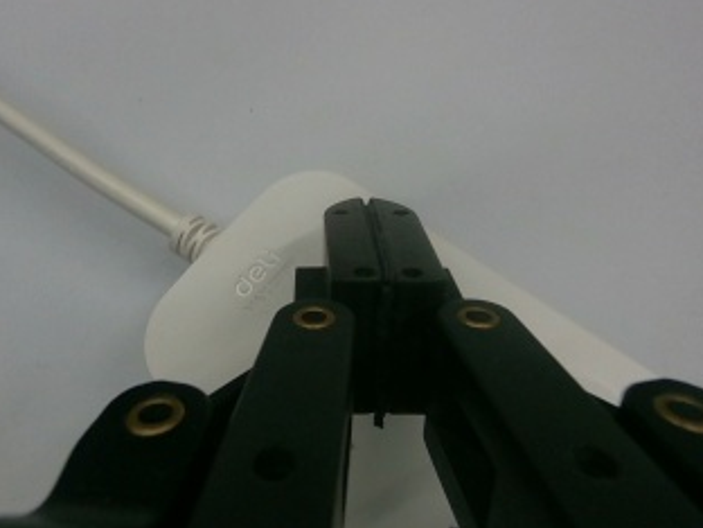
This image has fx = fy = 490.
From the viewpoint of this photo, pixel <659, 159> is sixteen centimetres away.
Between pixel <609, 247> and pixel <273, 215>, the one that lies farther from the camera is pixel <609, 247>.
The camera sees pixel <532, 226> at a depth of sixteen centimetres.
